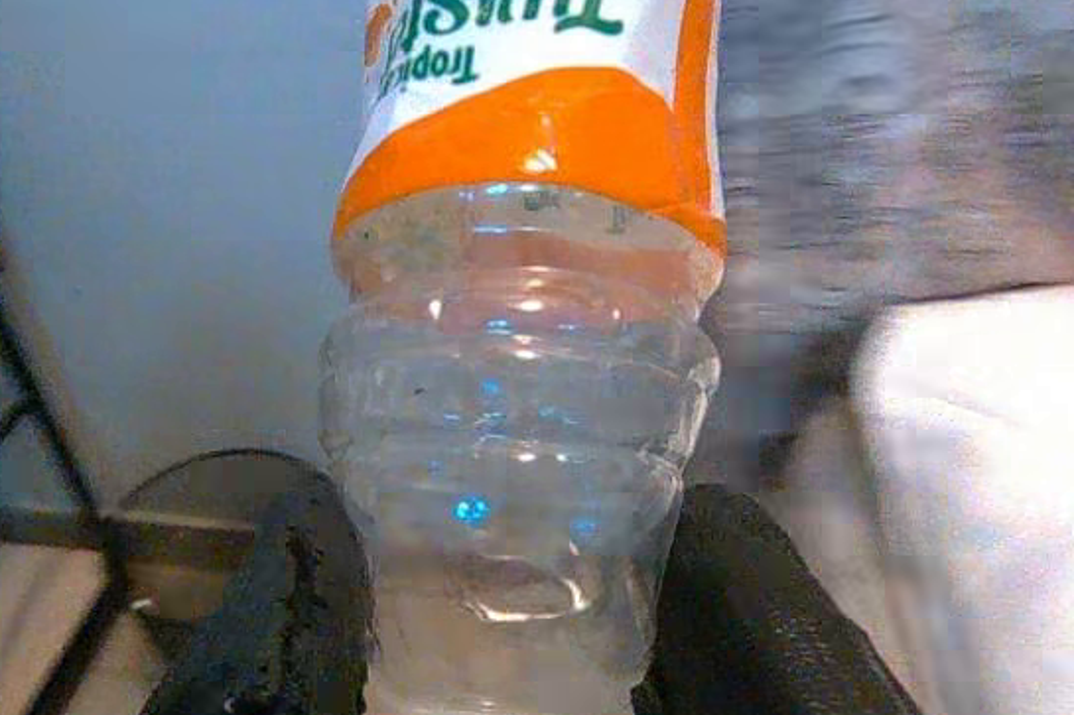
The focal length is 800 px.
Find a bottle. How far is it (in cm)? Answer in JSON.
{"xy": [519, 383], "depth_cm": 7.8}
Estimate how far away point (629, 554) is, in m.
0.082
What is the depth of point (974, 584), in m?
0.383
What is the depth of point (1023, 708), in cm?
34.1
